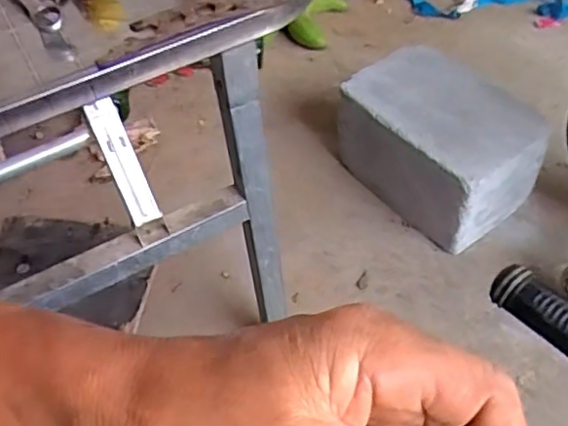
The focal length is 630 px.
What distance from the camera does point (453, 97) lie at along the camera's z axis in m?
0.98

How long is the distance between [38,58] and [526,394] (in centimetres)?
77.3

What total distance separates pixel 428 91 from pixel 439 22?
44.3 centimetres

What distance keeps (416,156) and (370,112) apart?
0.10m

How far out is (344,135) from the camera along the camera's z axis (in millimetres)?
1107

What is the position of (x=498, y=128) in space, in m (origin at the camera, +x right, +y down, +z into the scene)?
(0.319, -0.126, 0.926)

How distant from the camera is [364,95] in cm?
103.6

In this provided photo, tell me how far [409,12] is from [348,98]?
20.47 inches

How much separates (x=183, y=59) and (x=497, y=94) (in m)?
0.59

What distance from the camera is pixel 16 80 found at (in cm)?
51.3

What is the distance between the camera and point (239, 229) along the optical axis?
73.4 cm

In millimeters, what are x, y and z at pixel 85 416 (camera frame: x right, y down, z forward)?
(-69, 70, 218)

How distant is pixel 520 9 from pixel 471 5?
105 millimetres

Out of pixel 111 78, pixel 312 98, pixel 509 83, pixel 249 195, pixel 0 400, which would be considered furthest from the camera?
pixel 312 98

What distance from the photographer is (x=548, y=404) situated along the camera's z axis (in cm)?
89.2

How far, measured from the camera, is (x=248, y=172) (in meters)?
0.66

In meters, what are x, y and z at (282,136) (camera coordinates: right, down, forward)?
(-0.004, -0.150, 1.230)

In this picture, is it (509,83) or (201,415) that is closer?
(201,415)

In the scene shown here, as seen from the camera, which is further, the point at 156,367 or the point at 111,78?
the point at 111,78

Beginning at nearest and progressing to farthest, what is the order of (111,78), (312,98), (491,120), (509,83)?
1. (111,78)
2. (491,120)
3. (509,83)
4. (312,98)

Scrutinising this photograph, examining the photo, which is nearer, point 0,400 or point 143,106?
point 0,400

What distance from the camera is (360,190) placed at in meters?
1.14

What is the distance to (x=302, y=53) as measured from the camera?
1339mm
